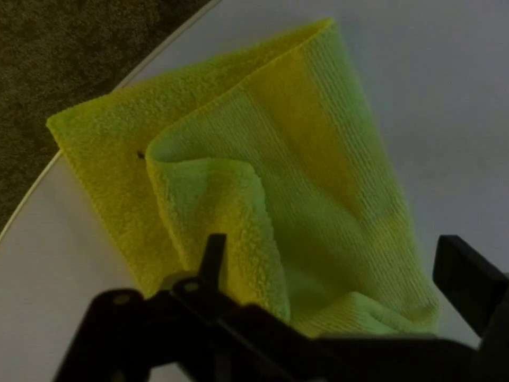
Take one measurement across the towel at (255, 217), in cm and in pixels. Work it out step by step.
True span: about 16.1 cm
Endpoints: (128, 264), (391, 168)
Apparent span = sqrt((391 - 128)^2 + (264 - 168)^2) = 280 px
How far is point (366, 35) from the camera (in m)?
0.174
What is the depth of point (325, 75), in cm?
17.2
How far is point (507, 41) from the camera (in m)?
0.167
